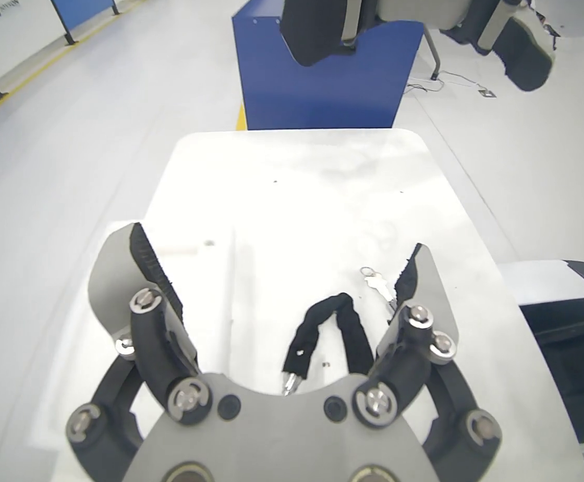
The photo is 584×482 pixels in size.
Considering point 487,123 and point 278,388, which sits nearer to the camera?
point 278,388

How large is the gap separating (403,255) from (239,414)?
15.79 inches

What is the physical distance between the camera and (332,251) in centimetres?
41.1

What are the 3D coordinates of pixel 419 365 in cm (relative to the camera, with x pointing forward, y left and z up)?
(7.3, -3.7, -3.6)

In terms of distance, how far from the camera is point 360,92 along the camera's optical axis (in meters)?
0.598

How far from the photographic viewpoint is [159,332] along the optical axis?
75mm

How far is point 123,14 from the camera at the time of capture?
11.597ft

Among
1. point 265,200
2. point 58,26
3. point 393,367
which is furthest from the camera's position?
point 58,26

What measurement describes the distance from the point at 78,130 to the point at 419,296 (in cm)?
243.6

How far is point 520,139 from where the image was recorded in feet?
5.550

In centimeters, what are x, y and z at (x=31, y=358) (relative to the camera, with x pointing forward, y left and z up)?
(87.1, 101.4, -45.8)

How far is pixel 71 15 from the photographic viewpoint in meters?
2.771

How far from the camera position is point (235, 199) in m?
0.480

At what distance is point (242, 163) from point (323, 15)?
1.395 ft

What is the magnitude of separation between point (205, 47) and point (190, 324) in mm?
3288

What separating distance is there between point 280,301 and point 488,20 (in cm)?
33.8

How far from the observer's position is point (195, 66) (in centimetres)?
229.3

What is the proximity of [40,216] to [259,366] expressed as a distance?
1.668 m

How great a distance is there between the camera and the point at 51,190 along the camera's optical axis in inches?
53.58

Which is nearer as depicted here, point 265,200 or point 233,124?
point 265,200

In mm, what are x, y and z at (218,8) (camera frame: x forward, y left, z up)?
(3498, 1117, 3567)

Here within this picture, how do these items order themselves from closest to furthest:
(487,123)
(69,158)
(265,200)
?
(265,200) → (69,158) → (487,123)

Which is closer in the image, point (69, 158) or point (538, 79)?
point (538, 79)
